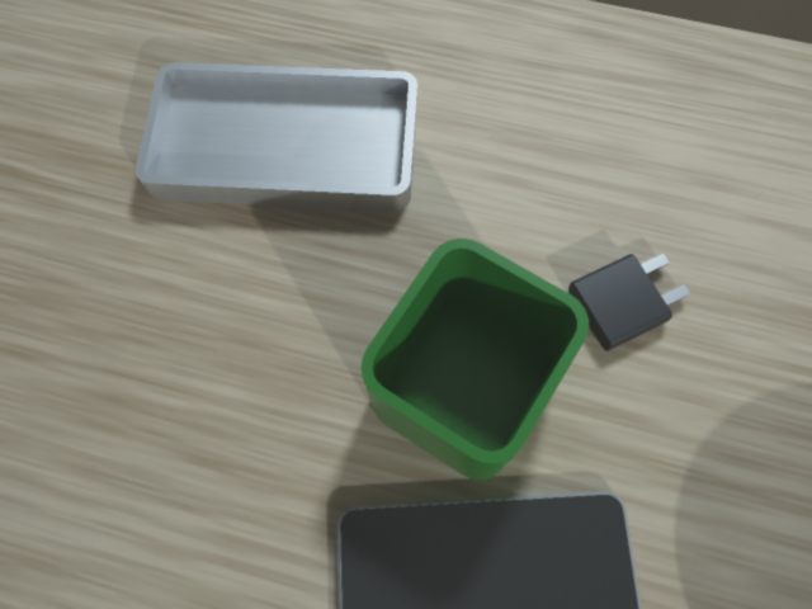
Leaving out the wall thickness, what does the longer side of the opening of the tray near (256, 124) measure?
Around 15.8 cm.
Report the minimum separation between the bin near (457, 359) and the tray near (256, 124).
Around 6.2 cm.
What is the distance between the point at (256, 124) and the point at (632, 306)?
Around 26.2 cm.
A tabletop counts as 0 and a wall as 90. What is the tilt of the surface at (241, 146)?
Around 0 degrees.
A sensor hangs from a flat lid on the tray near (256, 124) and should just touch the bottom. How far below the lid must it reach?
Around 1.7 cm.
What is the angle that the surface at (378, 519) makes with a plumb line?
Around 90 degrees.
